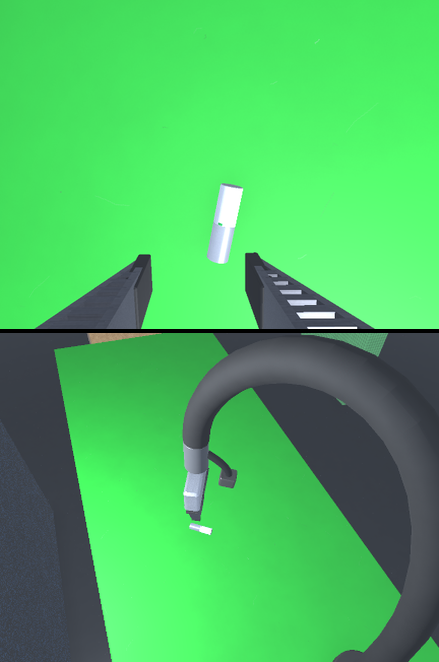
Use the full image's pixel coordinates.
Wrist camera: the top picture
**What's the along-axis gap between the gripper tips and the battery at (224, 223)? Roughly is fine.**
Approximately 4cm

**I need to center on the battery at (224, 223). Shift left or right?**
Right

